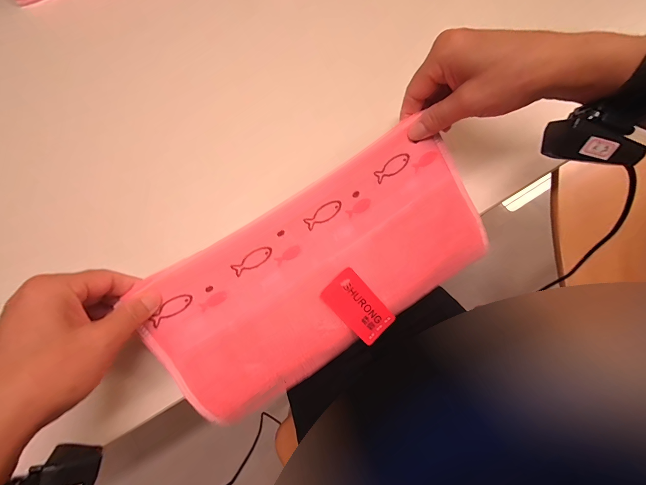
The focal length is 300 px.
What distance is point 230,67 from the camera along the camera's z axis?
0.702m

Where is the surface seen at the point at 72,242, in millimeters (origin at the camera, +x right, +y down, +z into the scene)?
(-465, 0, 565)

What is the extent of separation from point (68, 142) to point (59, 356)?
577 millimetres

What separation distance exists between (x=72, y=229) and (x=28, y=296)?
468 millimetres

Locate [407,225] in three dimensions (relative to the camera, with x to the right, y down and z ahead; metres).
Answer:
(0.086, -0.018, 0.307)

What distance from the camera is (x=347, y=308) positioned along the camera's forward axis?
0.975ft

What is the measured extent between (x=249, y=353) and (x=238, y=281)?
2.61 inches

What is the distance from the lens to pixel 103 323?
0.736 ft

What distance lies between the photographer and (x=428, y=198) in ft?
1.012

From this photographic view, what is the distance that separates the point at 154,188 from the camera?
0.680 meters

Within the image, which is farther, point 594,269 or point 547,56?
point 594,269

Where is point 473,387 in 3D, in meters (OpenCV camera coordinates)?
(0.247, 0.238, 0.502)

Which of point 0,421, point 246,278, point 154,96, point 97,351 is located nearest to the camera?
point 0,421

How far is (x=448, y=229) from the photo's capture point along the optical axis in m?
0.309

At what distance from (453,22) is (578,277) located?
728 mm

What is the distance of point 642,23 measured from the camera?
2.127 ft

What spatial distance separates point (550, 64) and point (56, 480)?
0.420 m

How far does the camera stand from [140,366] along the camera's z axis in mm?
293

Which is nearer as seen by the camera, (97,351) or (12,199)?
(97,351)

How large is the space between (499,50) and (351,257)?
201mm

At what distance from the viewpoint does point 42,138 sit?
22.22 inches

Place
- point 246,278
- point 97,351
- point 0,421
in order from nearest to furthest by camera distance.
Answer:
point 0,421 → point 97,351 → point 246,278

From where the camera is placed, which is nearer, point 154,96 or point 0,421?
point 0,421
